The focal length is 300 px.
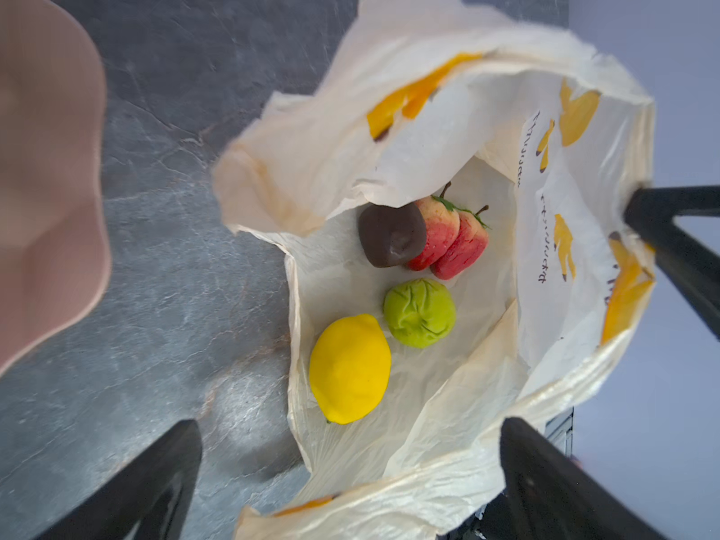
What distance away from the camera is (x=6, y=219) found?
15.5 cm

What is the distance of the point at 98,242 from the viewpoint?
0.485 ft

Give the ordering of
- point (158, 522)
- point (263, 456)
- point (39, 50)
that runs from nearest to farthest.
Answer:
1. point (158, 522)
2. point (39, 50)
3. point (263, 456)

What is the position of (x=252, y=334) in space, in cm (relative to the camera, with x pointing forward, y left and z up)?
(24.8, 8.9, -5.0)

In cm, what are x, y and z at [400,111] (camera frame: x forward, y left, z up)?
(8.6, -1.1, 4.2)

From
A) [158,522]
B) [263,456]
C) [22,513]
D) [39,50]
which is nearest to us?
[158,522]

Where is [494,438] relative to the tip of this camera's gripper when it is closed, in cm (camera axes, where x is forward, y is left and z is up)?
(8.9, -8.4, -4.2)

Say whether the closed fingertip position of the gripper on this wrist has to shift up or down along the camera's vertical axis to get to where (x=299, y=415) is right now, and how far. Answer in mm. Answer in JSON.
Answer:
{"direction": "down", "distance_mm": 72}

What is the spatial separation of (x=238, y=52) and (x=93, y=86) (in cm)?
11.2

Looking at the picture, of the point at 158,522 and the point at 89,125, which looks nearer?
the point at 158,522

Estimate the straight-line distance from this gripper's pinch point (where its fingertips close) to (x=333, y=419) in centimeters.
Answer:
17.5

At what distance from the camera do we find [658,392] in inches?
21.70

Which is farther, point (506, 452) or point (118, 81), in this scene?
point (118, 81)

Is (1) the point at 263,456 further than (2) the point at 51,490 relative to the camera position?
Yes

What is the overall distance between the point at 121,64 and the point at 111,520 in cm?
23.0

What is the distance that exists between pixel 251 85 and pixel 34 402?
0.242 m

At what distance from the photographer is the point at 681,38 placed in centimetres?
45.2

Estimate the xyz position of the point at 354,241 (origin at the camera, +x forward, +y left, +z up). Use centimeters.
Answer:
(29.3, 0.6, 2.6)

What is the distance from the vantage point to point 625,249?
0.146 metres

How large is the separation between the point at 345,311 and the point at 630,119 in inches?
8.94

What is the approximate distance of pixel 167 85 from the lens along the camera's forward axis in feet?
0.642

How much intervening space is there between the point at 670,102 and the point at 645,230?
0.518m

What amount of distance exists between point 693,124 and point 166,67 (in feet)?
2.160

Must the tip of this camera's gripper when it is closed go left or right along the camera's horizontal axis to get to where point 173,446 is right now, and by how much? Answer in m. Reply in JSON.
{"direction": "left", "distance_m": 0.044}

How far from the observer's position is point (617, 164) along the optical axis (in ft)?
0.471

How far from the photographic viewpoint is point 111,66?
0.178 meters

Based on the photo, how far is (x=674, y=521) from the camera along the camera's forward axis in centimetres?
59.2
